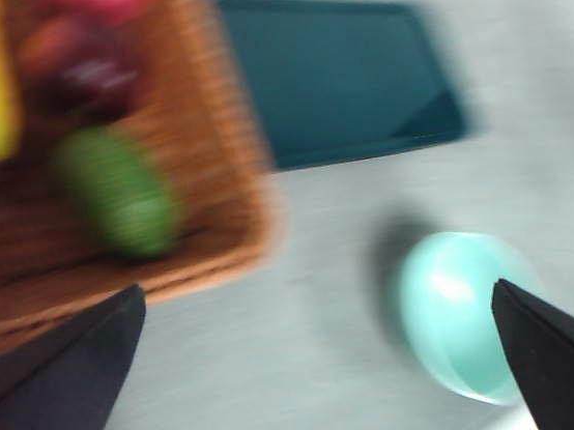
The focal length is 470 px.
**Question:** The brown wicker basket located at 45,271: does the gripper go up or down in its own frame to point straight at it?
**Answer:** It's down in the gripper's frame.

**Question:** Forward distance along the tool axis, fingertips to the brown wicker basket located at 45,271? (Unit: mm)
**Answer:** 133 mm from the fingertips.

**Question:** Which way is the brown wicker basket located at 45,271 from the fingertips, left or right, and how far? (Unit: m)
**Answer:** About 0.160 m to the left, I think.

